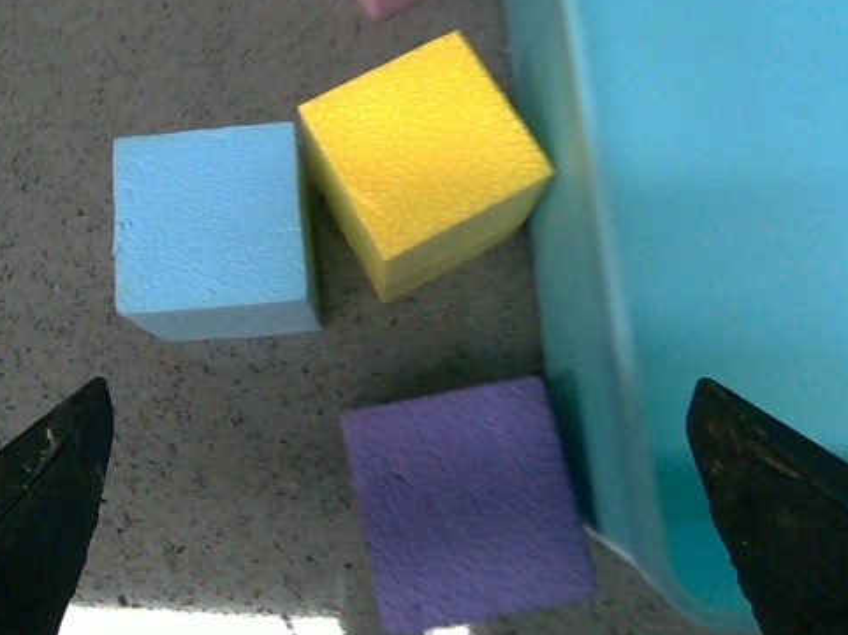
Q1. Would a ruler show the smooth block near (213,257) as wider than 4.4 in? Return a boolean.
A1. false

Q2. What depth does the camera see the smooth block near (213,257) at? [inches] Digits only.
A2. 8

